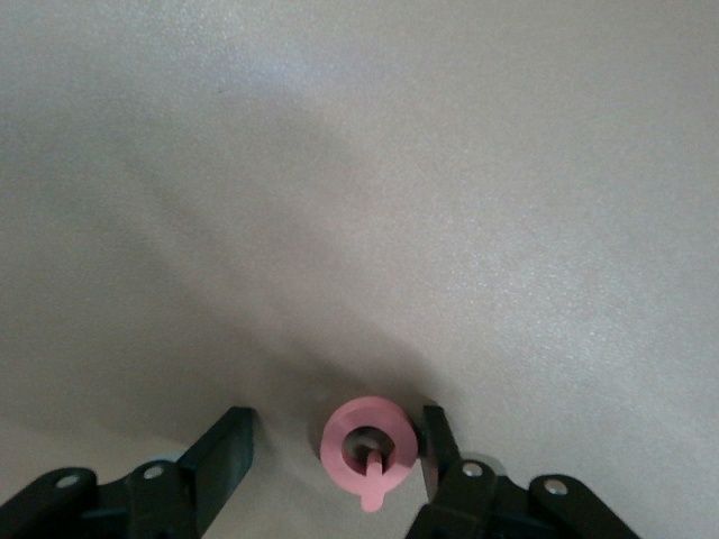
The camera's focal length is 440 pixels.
(1) distance camera the pink letter seen at x=369, y=444
[meters]
Solution: around 0.148 meters
(2) Looking at this photo, what's the depth of the spot at pixel x=162, y=299? [meters]
Solution: around 0.140 meters
(3) Could you estimate how far the spot at pixel x=176, y=350 is from the camera? [meters]
Solution: around 0.143 meters
(4) what is distance of the spot at pixel x=406, y=56 to the camera
[meters]
Solution: around 0.132 meters
(5) Please give distance of the pink letter seen at x=369, y=444 from the spot at pixel x=547, y=274. [meters]
Solution: around 0.083 meters
(6) How far back from the lens is the spot at pixel x=410, y=228? [meters]
Solution: around 0.140 meters
